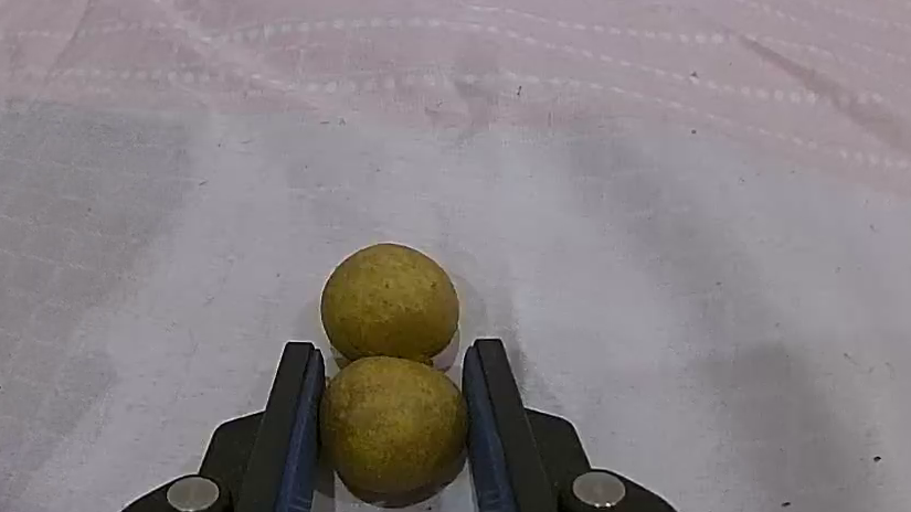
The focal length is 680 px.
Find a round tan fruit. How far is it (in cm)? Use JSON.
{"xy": [385, 300], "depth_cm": 11.6}
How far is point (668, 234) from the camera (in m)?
0.144
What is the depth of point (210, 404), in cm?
12.6
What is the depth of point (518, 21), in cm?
19.6
